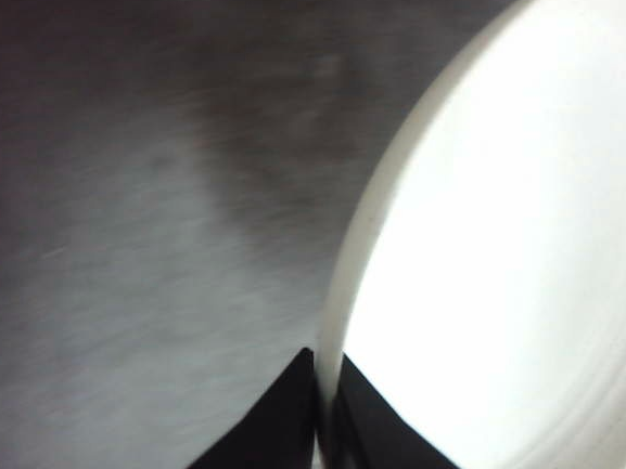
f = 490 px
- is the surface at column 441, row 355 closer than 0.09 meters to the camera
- no
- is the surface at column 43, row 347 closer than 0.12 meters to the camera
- no
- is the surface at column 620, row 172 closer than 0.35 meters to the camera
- yes
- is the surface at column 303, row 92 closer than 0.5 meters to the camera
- yes
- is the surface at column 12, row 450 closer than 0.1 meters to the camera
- no
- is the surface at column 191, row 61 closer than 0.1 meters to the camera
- no
